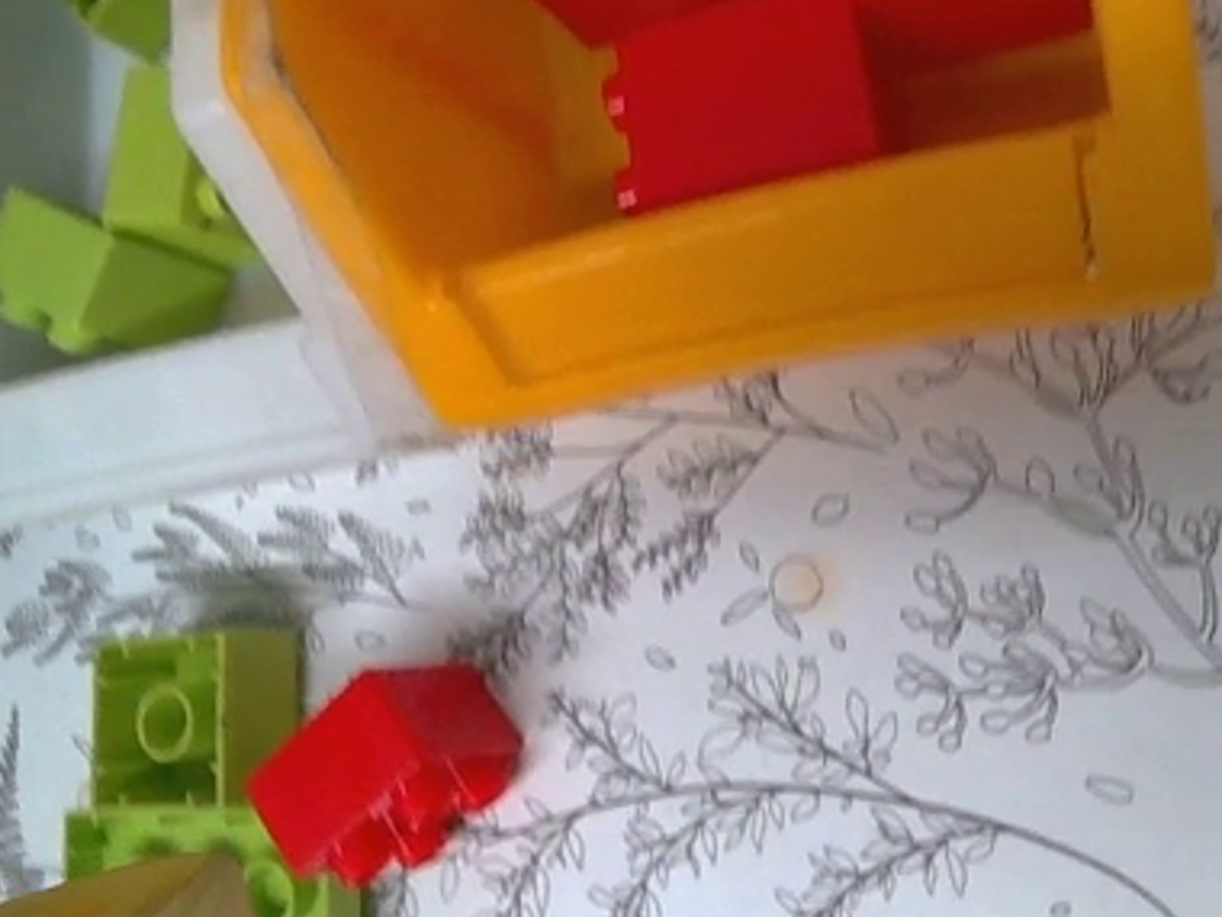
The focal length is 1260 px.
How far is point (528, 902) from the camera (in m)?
0.220
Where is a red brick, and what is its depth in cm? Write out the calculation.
Position in the image: (384, 767)
Edge pixels: (286, 865), (489, 682)
Apparent span = √((489 - 286)² + (865 - 682)²) = 273 px
True span ≈ 4.5 cm
Distance from the camera = focal length · true span / apparent span = 1260 · 4.5 / 273 = 20.8 cm
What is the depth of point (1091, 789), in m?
0.190
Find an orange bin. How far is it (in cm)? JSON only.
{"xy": [779, 284], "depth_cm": 17.9}
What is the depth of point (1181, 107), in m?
0.151
